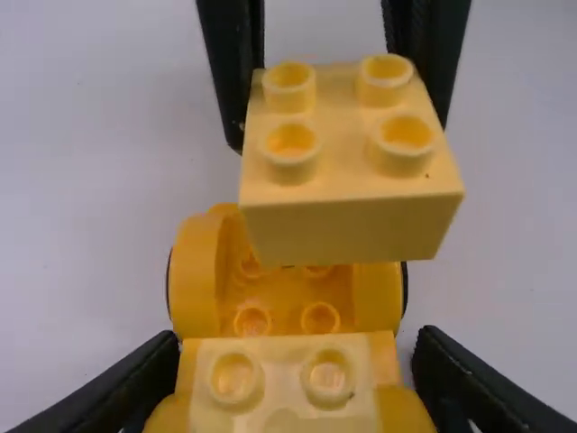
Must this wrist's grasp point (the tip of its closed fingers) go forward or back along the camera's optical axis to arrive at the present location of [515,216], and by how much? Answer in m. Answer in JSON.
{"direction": "forward", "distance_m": 0.033}

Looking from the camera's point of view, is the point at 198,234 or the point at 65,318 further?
the point at 65,318

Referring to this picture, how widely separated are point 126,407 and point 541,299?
118 millimetres

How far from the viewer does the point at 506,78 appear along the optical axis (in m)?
0.177

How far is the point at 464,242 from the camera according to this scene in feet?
0.401

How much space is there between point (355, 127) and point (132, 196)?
108mm

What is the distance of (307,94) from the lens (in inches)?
2.49

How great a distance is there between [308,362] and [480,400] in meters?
0.031

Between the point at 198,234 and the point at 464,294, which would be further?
the point at 464,294

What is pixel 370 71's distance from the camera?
0.066 meters

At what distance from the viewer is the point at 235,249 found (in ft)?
0.296

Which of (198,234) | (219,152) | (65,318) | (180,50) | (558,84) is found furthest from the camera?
(180,50)

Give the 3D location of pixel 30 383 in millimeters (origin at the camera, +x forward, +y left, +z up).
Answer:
(99, 76, -47)

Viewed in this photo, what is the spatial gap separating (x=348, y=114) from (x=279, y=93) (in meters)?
0.013

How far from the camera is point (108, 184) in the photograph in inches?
5.61

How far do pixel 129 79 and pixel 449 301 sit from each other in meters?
0.186

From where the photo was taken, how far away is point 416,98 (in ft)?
0.204

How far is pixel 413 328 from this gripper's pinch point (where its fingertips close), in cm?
3.6

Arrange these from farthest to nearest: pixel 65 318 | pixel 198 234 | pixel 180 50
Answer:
1. pixel 180 50
2. pixel 65 318
3. pixel 198 234

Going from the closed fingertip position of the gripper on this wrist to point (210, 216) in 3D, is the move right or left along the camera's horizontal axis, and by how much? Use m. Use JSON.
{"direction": "left", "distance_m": 0.023}

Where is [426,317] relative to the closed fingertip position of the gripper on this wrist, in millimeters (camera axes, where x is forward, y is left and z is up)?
(12, -39, 5)

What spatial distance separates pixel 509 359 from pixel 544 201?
65 millimetres

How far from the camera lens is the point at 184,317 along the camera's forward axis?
80mm

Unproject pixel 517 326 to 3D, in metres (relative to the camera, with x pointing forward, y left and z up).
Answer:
(0.105, -0.066, -0.032)

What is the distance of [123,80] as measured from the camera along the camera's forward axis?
0.608 feet

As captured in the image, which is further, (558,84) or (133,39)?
(133,39)

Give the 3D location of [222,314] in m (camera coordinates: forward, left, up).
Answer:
(0.083, 0.017, -0.022)
